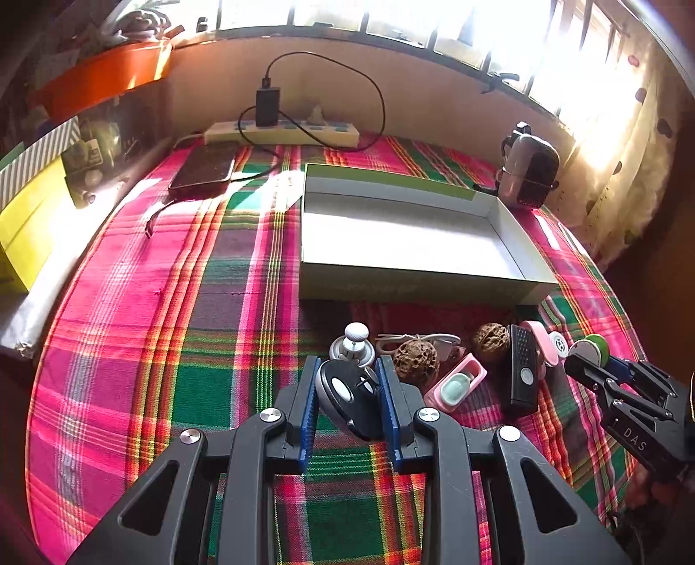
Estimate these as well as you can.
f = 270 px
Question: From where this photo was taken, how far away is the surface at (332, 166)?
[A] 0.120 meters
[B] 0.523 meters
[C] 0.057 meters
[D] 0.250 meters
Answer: [D] 0.250 meters

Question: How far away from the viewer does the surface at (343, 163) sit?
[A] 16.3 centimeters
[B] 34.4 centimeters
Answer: [B] 34.4 centimeters

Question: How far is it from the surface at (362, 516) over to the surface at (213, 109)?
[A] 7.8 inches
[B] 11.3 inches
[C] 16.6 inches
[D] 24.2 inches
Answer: [D] 24.2 inches

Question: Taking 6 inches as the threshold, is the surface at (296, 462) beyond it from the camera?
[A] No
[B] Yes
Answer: [A] No

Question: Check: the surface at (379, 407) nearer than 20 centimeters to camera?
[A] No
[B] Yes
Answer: [B] Yes

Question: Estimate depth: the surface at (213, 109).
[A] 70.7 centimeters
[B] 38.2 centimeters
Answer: [B] 38.2 centimeters

